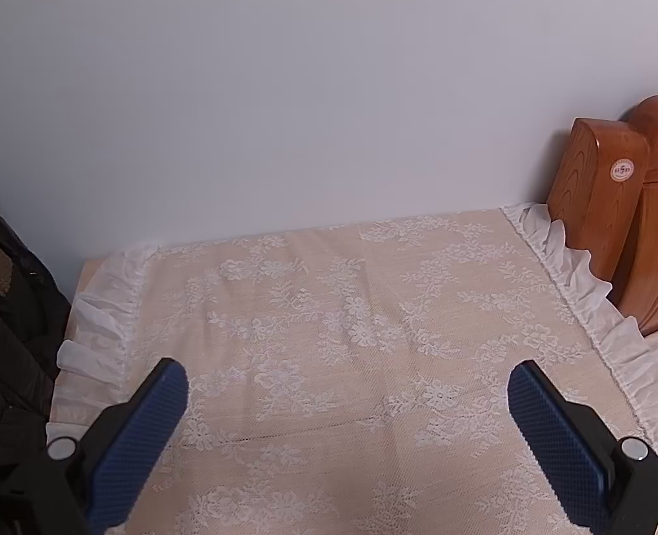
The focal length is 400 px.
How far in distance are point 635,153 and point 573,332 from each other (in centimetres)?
30.5

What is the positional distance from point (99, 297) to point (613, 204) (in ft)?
2.52

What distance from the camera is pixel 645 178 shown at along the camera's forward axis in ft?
1.61

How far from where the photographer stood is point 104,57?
35.1cm

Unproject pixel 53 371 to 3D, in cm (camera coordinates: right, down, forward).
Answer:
(-31.5, 11.9, 36.2)

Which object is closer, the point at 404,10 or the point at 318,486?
the point at 318,486

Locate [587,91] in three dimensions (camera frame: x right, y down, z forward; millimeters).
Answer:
(400, -274, 476)

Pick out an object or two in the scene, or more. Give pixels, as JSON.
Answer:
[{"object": "pink lace cloth", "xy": [354, 328]}]

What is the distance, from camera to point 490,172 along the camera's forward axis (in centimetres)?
56.5

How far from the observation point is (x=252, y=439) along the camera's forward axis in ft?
1.17

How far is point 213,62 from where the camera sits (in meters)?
0.39

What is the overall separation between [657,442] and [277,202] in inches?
22.78

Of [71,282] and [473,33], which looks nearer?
[473,33]

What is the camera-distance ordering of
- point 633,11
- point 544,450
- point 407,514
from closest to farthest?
point 544,450
point 407,514
point 633,11

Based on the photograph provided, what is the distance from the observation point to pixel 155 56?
367 mm

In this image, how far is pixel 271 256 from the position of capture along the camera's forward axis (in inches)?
21.00

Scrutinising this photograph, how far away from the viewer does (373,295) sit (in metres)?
0.49

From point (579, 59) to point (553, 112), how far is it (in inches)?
3.88
